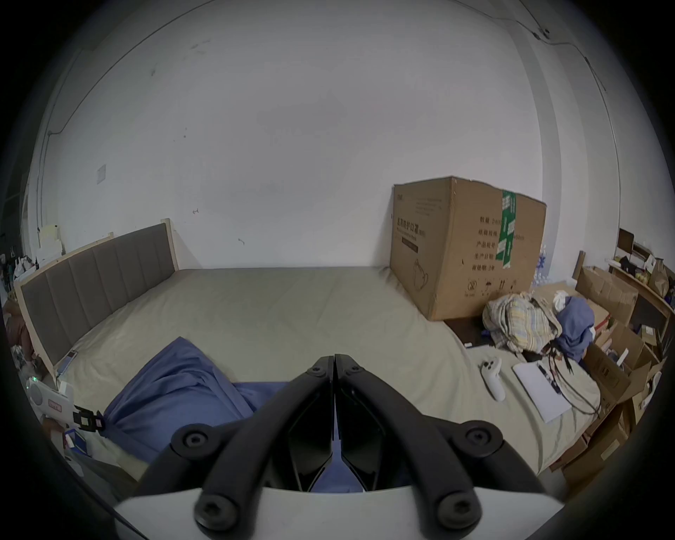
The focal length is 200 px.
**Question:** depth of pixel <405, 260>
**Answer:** 37.9 inches.

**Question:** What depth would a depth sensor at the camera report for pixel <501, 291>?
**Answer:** 25.6 inches.

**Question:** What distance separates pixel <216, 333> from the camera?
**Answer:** 23.1 inches.

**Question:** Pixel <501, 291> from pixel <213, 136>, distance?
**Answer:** 69.7 inches.

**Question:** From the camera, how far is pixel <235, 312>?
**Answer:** 28.6 inches.

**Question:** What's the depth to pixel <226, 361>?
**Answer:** 18.8 inches.

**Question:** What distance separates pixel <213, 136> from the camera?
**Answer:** 36.9 inches.

